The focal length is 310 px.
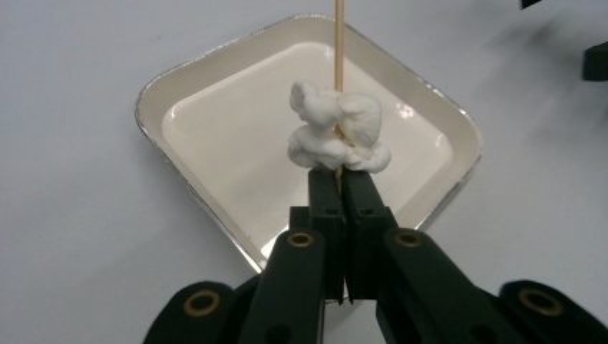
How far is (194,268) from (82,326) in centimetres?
4.5

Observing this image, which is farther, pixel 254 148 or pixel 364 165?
pixel 254 148

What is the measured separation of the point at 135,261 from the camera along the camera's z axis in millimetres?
135

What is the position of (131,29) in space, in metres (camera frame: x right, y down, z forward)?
(-0.118, -0.098, 0.211)

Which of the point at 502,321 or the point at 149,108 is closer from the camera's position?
the point at 502,321

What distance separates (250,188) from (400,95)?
0.386ft

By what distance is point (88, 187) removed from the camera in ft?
0.49

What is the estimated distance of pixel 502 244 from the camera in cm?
16.4

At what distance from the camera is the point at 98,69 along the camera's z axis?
18.9 centimetres

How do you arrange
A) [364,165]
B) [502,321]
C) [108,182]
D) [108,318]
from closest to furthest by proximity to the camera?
1. [502,321]
2. [364,165]
3. [108,318]
4. [108,182]

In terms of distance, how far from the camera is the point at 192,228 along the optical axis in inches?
5.76

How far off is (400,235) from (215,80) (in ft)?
0.52

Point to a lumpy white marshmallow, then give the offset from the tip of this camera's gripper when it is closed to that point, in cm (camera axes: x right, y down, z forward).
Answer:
(334, 134), offset (0.1, -2.0, -0.8)

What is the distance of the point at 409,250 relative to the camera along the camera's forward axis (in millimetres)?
67

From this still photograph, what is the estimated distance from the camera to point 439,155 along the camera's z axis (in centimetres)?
18.7

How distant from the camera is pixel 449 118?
0.19m

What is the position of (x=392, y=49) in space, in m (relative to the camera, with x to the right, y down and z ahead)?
(0.068, -0.095, 0.240)

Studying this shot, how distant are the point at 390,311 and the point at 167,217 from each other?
4.54 inches

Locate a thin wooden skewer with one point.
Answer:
[339,43]
